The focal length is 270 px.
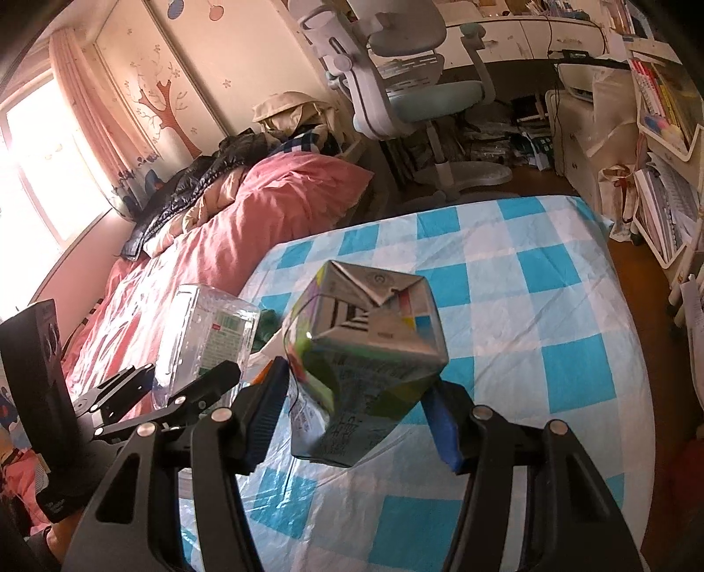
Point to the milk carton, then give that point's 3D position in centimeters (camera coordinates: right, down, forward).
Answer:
(365,347), at (0.4, 1.6, 8.2)

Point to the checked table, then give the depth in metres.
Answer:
(550, 308), 0.181 metres

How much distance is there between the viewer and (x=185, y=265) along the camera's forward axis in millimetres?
497

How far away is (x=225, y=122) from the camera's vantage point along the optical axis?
108.9 centimetres

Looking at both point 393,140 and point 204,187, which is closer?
point 204,187

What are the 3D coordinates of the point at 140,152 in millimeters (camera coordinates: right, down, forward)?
(-1243, -843, 1049)

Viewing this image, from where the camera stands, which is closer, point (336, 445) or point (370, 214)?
point (336, 445)

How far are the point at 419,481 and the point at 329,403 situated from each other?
110mm

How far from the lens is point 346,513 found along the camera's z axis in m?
0.145

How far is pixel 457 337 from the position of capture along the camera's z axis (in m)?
0.209

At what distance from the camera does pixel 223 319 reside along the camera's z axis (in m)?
0.155

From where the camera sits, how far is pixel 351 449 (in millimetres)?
119

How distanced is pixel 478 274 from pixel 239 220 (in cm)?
47.7

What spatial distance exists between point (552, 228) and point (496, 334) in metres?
0.148

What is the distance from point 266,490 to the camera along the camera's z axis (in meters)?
0.178

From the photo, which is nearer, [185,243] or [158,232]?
[185,243]

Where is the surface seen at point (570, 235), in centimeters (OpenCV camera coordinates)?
(22.8, -6.3, 20.9)

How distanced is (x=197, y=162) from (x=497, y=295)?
128.3 cm

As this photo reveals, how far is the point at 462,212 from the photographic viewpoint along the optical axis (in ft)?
1.031
